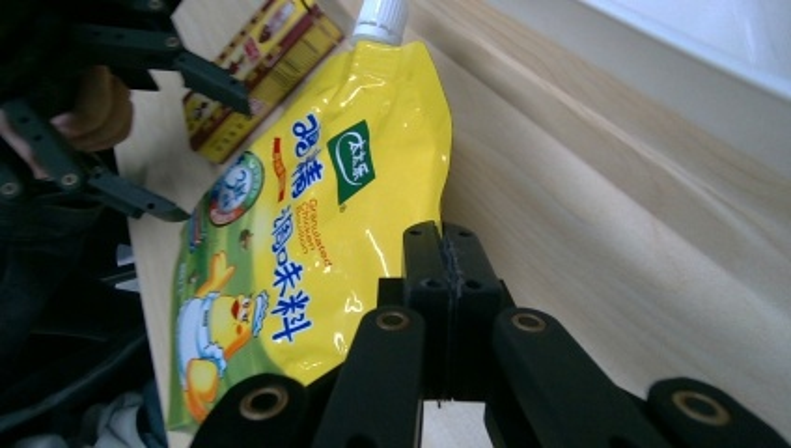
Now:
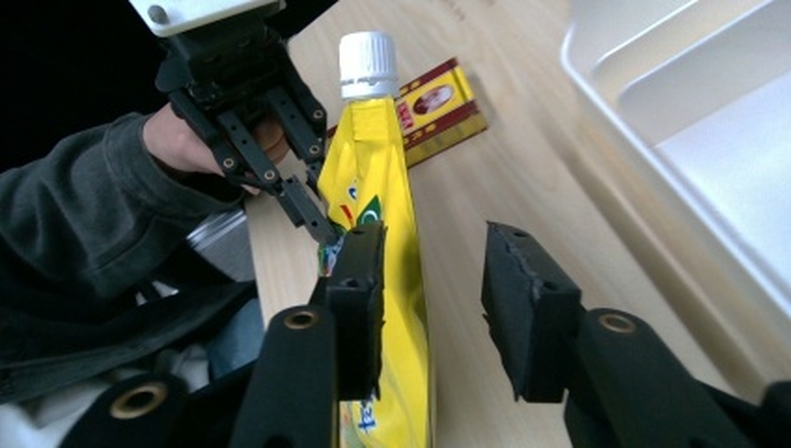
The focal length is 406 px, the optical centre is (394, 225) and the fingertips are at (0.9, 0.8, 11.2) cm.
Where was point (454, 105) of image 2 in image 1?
[296, 17]
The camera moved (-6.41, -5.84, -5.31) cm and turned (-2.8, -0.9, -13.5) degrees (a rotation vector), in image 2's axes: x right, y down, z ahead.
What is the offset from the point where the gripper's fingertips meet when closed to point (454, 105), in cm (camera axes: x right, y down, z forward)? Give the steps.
Same point in image 1: (296, 17)
Lens distortion: small
Without the rotation = (296, 17) rotated by (2.8, 0.9, 13.5) degrees = (355, -25)
Shift in y = -25 − 105 = -130 px
Pixels from centre = -25 − 225 = -250 px
Depth = (focal length × move down − pixels from centre × move ahead) / shift = (406 × (-5.84) − (-250) × (-5.31)) / (-130) = (-2371.04 − 1327.5) / (-130) = -3698.54 / (-130) = 28.5 cm
Right of the camera = (x − centre x) × depth / focal length = (454 − 394) × 28.5 / 406 = 4.2 cm
Down from the camera = (y − centre y) × depth / focal length = (105 − 225) × 28.5 / 406 = -8.4 cm
Offset = (right, down, depth) − fingertips = (4.2, -8.4, 28.5) − (0.9, 0.8, 11.2) = (3.3, -9.2, 17.3) cm
Between the fingers? no
